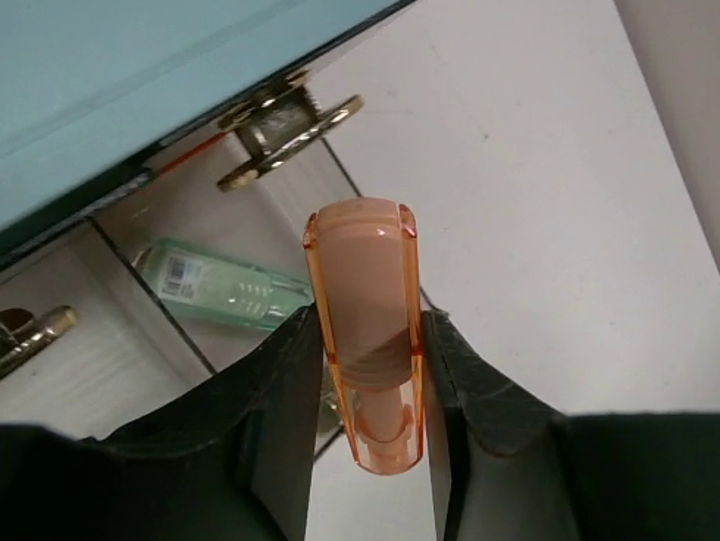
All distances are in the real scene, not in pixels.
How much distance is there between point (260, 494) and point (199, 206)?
0.182 metres

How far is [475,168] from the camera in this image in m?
0.321

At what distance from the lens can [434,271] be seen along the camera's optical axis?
11.88 inches

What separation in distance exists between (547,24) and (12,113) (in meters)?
0.355

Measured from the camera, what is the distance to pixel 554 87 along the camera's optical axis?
361mm

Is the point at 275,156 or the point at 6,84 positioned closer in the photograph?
the point at 6,84

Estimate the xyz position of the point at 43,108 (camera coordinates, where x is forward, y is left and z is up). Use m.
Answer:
(0.082, 0.044, 0.023)

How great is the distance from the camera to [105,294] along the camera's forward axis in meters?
0.221

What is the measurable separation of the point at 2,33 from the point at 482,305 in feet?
0.886

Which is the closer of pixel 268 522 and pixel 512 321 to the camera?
pixel 268 522

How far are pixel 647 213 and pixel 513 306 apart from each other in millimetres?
154

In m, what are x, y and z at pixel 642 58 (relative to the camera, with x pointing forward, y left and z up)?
(0.414, -0.212, 0.159)

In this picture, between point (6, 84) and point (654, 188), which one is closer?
point (6, 84)

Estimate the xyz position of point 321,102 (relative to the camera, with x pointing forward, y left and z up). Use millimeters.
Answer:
(272, 18, 80)

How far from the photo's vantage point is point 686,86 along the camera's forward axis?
0.404m

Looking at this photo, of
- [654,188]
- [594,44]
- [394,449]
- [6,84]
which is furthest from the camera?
[654,188]

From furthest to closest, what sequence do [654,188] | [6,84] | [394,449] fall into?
[654,188]
[394,449]
[6,84]

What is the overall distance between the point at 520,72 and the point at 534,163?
57 millimetres

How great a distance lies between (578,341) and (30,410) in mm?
296

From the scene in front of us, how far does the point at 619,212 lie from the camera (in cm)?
38.8

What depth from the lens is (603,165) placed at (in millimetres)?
382

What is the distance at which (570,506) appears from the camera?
0.101 feet

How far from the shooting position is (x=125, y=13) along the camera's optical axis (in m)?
0.088
